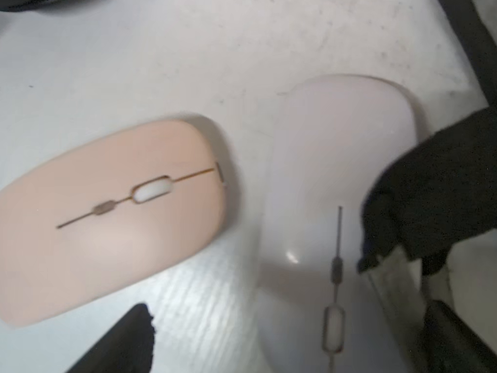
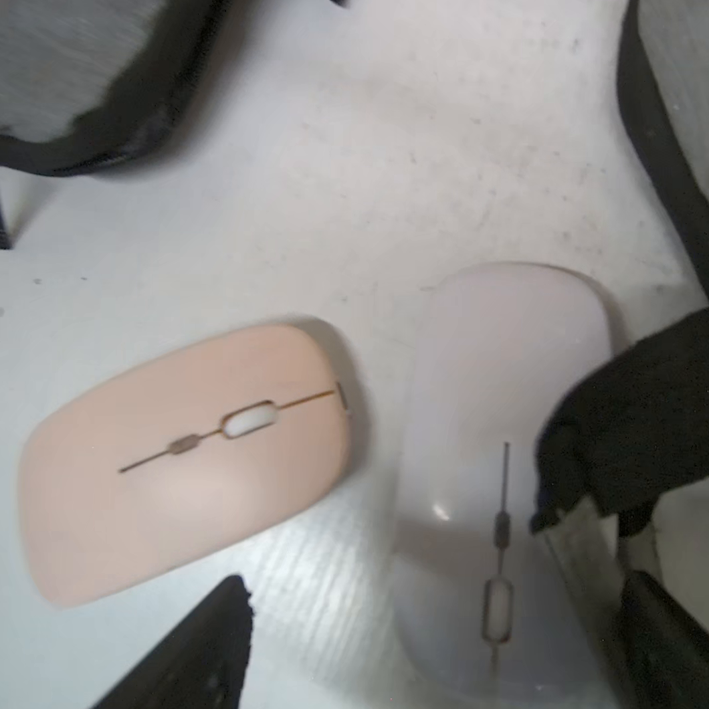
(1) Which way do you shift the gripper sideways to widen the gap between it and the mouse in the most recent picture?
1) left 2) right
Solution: 2) right
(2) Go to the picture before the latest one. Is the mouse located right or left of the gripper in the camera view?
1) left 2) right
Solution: 1) left
